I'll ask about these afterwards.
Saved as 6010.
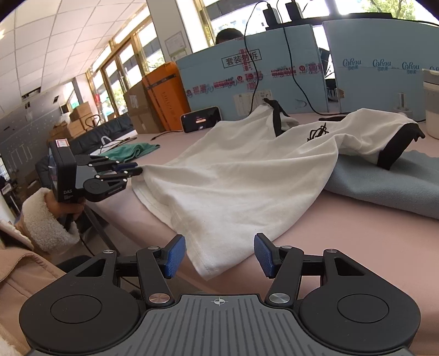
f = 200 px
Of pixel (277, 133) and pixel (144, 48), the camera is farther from pixel (144, 48).
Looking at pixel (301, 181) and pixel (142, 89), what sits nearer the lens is pixel (301, 181).
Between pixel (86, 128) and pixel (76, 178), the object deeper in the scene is pixel (86, 128).
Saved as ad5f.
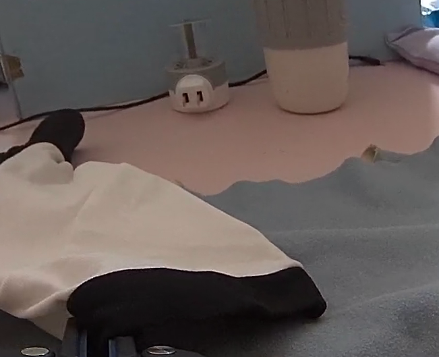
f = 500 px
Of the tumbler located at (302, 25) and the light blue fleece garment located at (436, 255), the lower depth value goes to the light blue fleece garment.
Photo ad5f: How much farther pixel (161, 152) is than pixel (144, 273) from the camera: 24.2 centimetres.
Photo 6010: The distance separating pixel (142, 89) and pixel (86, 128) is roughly 373.2 centimetres.
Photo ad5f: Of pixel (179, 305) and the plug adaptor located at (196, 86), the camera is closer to pixel (179, 305).
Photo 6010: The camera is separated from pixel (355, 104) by 44.1 centimetres.
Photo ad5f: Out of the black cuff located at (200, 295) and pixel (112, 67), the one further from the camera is pixel (112, 67).
